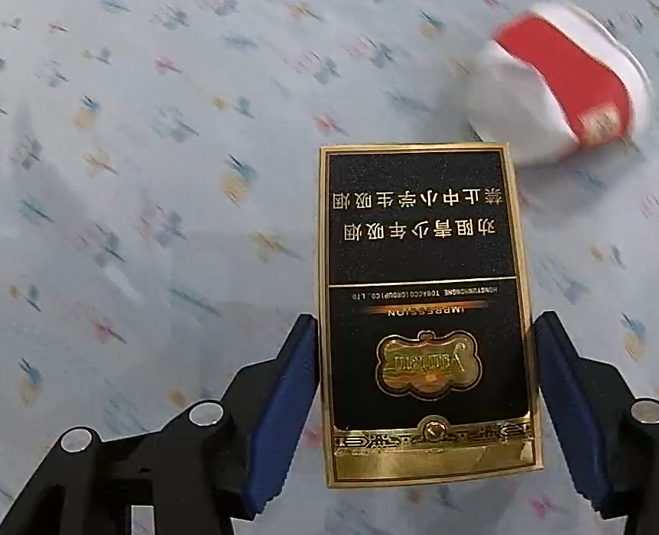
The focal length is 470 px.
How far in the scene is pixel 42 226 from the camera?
197 millimetres

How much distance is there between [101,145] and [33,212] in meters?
0.049

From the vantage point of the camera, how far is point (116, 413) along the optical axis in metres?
0.175

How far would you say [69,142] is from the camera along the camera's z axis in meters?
0.210

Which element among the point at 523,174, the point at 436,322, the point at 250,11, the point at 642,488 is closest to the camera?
the point at 642,488

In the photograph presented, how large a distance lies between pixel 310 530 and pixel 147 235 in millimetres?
138

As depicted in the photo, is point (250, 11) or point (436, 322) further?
point (250, 11)

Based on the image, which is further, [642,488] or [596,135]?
[596,135]

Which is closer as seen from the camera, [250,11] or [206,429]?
[206,429]

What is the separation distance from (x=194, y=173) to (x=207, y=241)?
3.3cm

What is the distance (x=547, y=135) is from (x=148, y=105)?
0.626 feet

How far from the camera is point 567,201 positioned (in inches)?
7.96

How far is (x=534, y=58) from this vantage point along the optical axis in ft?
0.605

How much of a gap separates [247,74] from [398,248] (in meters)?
0.148

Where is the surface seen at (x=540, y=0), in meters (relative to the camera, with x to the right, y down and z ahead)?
(0.130, -0.170, 0.243)

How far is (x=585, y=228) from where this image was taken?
0.651 feet

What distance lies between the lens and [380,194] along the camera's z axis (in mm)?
126

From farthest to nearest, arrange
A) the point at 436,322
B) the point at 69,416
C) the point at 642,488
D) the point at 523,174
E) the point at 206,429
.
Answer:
the point at 523,174 → the point at 69,416 → the point at 436,322 → the point at 206,429 → the point at 642,488

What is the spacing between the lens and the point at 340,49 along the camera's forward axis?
227 millimetres

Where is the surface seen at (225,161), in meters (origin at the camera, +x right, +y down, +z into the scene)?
(-0.048, -0.046, 0.207)

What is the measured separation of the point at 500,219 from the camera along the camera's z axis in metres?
0.120

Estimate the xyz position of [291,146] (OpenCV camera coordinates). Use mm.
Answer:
(-18, -54, 210)

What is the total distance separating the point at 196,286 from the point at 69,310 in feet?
0.207
